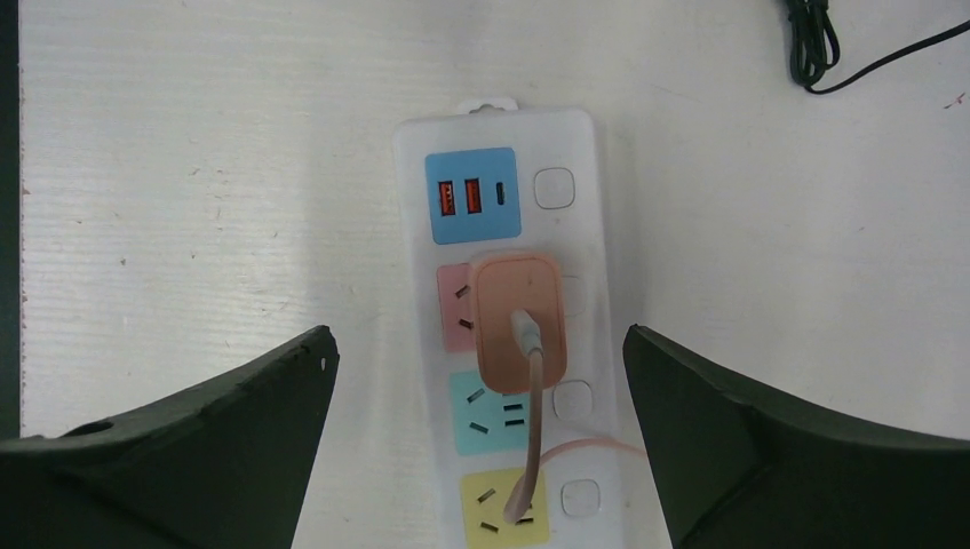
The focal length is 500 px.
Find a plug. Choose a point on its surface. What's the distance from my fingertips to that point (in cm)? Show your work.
Where the fingertips would meet: pixel (481, 338), depth ≈ 14.9 cm
Plug: pixel (516, 279), depth ≈ 14.3 cm
Forward = object depth - fingertip depth = 14.3 - 14.9 = -0.6 cm
Right of the fingertips ≈ 1.0 cm
Down from the fingertips ≈ -1.8 cm
Distance = √(forward² + right² + down²) = √((-0.6)² + 1.0² + (-1.8)²) = 2.1 cm
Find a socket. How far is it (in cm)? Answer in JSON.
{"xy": [530, 526], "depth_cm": 19.6}
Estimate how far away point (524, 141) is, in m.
0.18
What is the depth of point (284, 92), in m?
0.20
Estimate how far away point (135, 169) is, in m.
0.20
